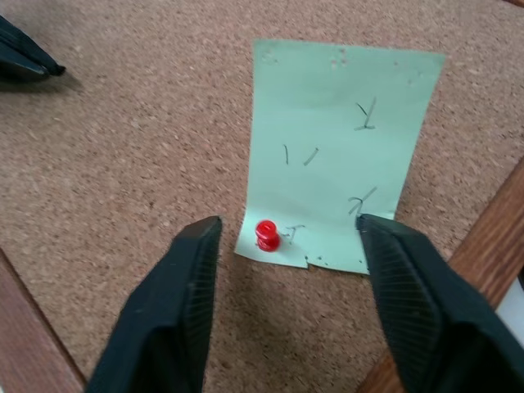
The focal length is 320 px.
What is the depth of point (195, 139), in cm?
13.7
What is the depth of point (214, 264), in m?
0.097
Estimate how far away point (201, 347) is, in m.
0.077
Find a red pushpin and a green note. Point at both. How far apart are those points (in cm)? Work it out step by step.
Red pushpin: at (268, 239), depth ≈ 10.5 cm
Green note: at (339, 110), depth ≈ 9.7 cm
Gap in the image plane ≈ 4.5 cm
Depth gap = 10.5 - 9.7 = 0.8 cm
Straight-line distance = √(gap in the image plane² + depth gap²) = √(4.5² + 0.8²) = 4.6 cm
